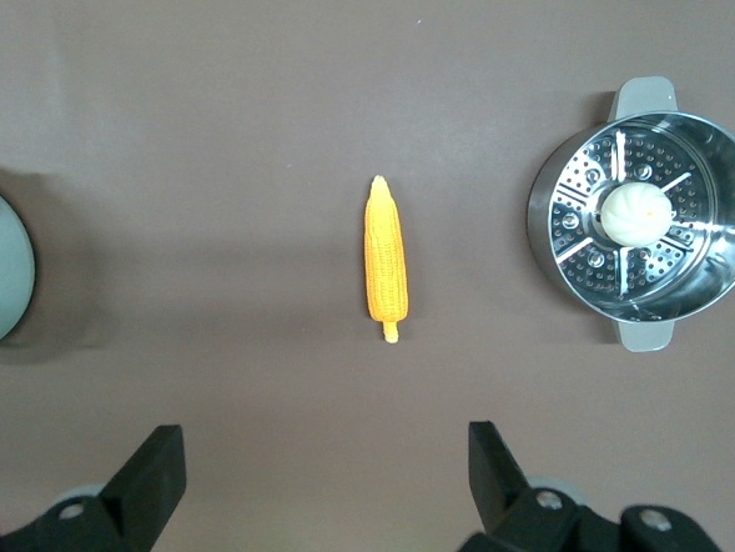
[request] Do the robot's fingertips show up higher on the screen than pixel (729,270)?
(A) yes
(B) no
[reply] (B)
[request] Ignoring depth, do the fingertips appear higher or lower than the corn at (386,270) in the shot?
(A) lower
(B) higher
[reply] (A)
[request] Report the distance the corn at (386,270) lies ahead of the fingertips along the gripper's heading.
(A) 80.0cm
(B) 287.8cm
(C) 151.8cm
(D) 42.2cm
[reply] (D)
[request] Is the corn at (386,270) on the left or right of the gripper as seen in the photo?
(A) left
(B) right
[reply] (B)
